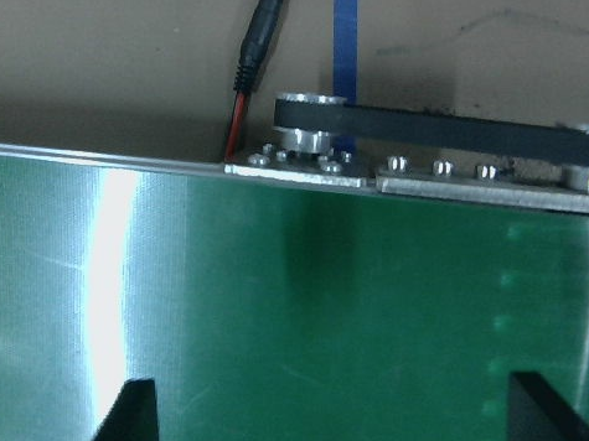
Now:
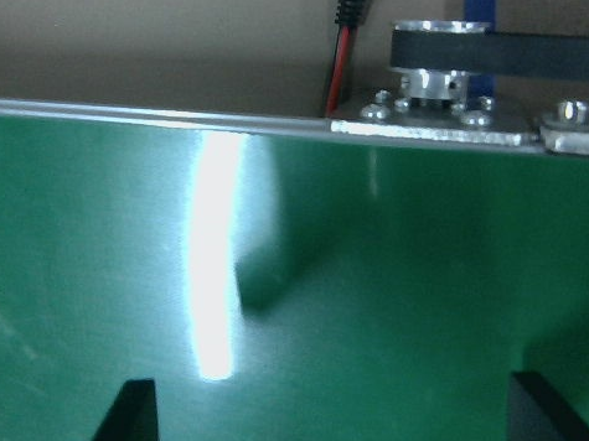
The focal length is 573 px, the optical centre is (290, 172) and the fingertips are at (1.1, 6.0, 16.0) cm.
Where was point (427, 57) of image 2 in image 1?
[301, 120]
